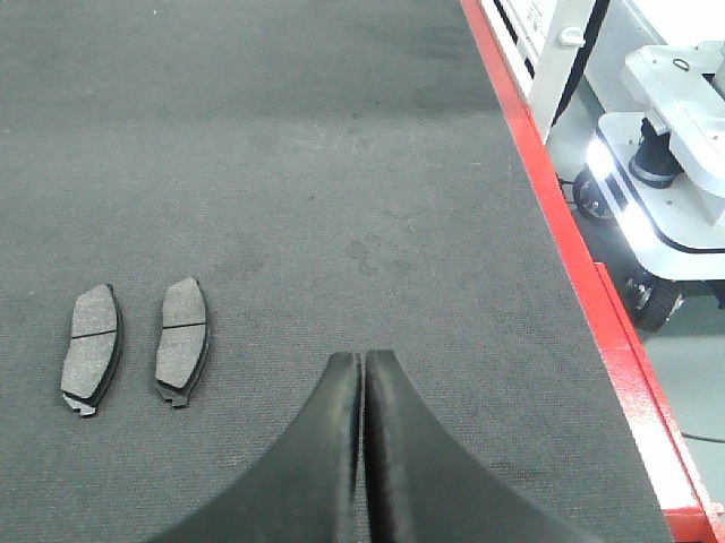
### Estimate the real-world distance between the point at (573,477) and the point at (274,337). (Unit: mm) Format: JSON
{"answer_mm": 238}

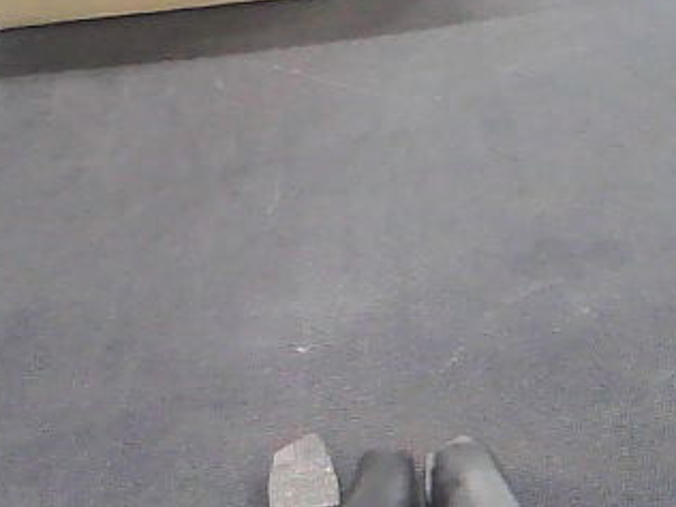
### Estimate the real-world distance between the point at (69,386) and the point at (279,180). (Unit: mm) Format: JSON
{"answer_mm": 227}

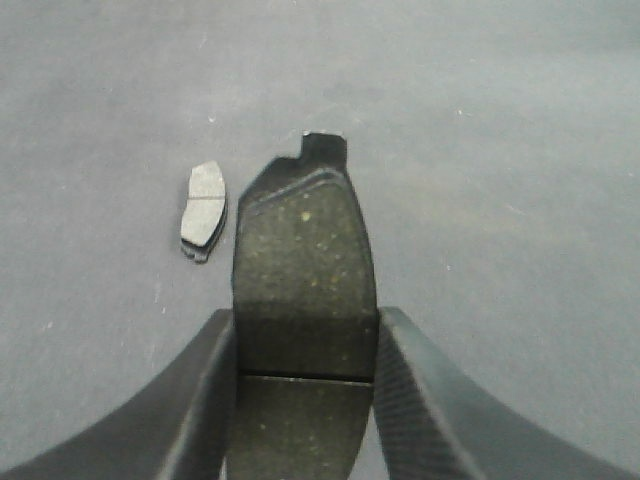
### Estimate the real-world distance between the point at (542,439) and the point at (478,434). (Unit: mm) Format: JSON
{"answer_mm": 9}

